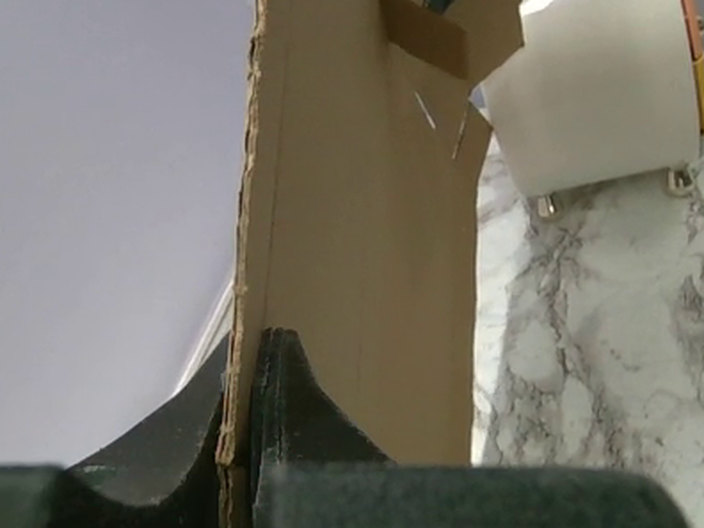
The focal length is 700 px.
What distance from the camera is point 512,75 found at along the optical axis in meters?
0.621

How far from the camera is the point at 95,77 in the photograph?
0.722m

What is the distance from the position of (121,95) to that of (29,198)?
0.571ft

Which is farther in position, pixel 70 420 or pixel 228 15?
pixel 228 15

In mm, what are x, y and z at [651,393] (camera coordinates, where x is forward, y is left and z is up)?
(595, -246, -107)

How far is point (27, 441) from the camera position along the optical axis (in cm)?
64.0

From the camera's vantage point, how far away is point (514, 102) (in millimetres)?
632

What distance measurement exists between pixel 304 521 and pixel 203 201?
0.869 meters

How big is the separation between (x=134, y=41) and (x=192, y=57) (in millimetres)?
100

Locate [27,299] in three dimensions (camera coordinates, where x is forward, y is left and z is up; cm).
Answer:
(64.3, 31.1, -3.4)

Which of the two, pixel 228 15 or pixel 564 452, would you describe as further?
pixel 228 15

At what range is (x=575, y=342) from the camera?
2.147 ft

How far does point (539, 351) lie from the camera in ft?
2.171

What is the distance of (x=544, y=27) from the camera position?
605mm

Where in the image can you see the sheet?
[358, 233]

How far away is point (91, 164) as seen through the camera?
2.353ft

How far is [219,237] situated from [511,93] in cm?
43.0

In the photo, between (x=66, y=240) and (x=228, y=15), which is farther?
(x=228, y=15)
